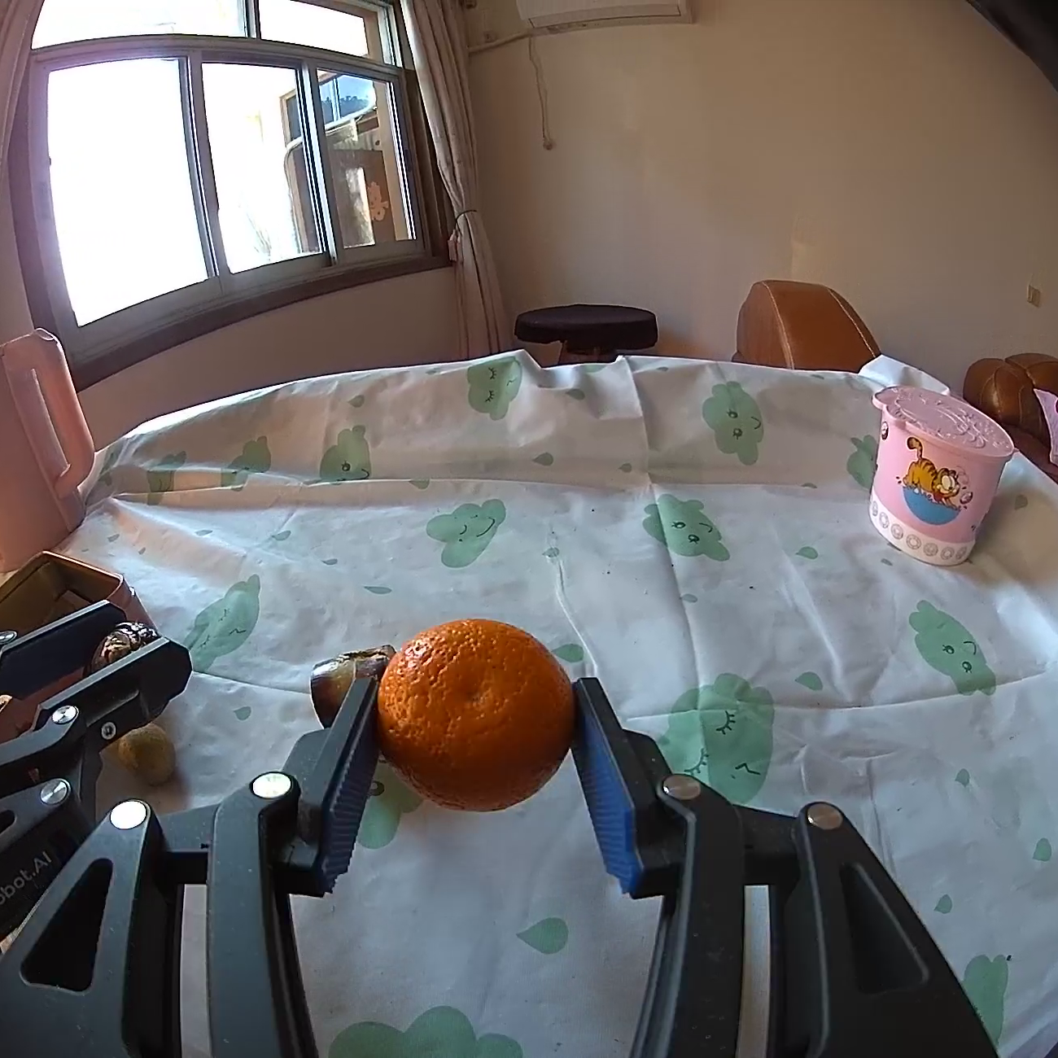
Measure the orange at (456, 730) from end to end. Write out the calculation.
Real size ≈ 4.2 cm
Opposite edges: (407, 780), (543, 645)
Size in the image = √((543 − 407)² + (780 − 645)²) = 192 px
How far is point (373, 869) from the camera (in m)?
0.136
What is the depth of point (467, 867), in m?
0.134
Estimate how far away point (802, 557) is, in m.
0.229
